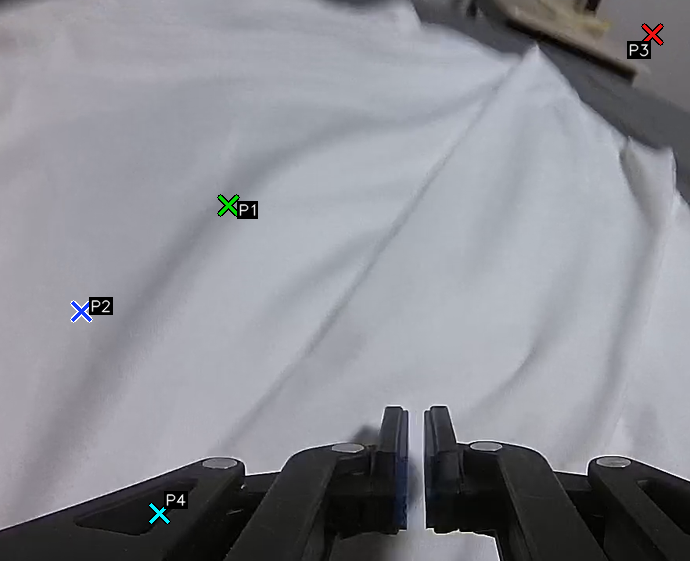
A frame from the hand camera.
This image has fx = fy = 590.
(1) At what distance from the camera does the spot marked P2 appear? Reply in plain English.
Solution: The spot marked P2 sits about 175mm away.
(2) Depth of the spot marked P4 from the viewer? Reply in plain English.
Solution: Maybe 82mm.
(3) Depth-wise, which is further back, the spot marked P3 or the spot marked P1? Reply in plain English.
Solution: That's the spot marked P3.
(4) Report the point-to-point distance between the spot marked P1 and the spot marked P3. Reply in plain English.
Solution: About 1992mm.
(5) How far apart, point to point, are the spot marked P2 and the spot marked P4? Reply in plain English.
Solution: Around 111mm, point to point.
